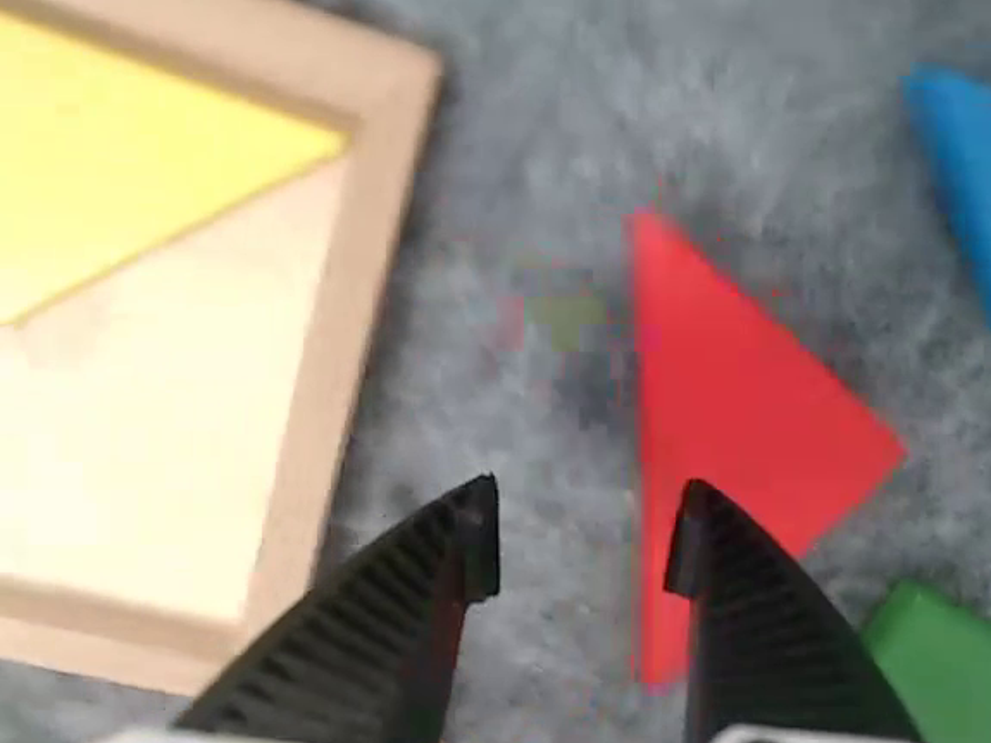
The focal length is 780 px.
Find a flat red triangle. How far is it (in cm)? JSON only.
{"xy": [741, 414], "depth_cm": 14.0}
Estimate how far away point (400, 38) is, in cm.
12.4
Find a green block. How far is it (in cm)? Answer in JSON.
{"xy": [948, 673], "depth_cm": 15.1}
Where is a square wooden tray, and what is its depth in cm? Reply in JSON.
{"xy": [371, 276], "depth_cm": 12.6}
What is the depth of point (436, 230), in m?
0.133
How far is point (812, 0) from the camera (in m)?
0.124
